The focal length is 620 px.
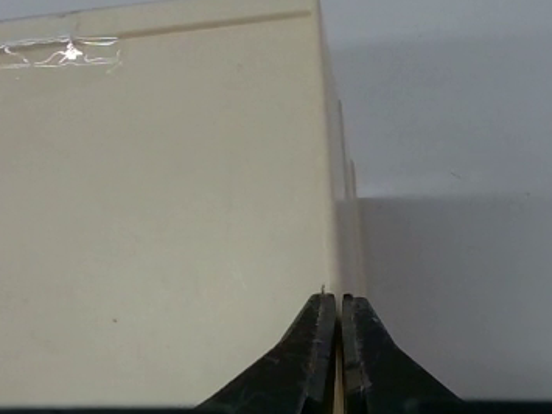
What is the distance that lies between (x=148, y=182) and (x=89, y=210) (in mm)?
17

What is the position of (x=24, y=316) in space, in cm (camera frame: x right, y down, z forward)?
(-6.3, 2.8, 16.1)

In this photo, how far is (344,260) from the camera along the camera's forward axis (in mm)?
150

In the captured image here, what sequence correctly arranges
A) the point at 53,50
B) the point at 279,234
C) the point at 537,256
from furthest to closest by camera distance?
1. the point at 537,256
2. the point at 53,50
3. the point at 279,234

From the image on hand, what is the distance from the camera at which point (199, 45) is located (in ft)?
0.543

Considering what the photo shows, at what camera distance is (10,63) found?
17.7 centimetres

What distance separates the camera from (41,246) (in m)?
0.164

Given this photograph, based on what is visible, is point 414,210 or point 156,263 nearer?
point 156,263

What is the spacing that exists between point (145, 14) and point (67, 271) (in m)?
0.071

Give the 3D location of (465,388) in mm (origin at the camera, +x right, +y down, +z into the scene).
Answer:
(115, 110, 359)

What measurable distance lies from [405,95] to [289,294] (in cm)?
29.1

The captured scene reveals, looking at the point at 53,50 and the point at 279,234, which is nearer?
the point at 279,234

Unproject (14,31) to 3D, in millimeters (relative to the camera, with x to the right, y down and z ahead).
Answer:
(-72, -49, 179)

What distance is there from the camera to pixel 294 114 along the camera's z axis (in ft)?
0.508

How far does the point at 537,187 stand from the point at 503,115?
53 mm

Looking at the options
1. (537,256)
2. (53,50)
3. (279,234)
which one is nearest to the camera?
(279,234)

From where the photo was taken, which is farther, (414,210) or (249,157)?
(414,210)

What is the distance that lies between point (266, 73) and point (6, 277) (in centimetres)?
8.5

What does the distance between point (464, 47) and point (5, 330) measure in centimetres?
34.4

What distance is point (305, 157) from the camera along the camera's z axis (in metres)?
0.152

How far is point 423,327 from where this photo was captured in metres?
0.371

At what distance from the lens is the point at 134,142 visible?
0.163 meters

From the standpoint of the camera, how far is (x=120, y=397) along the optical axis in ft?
0.496
